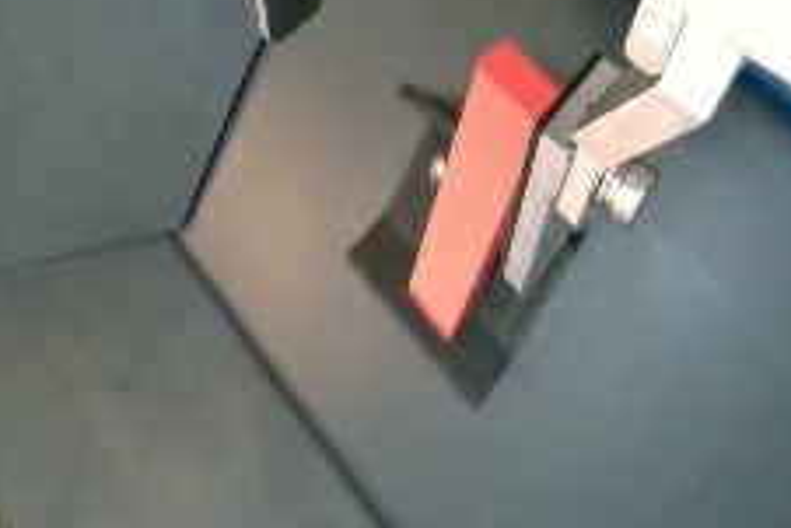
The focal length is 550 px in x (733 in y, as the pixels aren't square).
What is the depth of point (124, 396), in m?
0.446
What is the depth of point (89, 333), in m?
0.466
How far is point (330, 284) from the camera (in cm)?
43.8
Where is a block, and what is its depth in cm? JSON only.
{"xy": [509, 96], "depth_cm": 25.7}
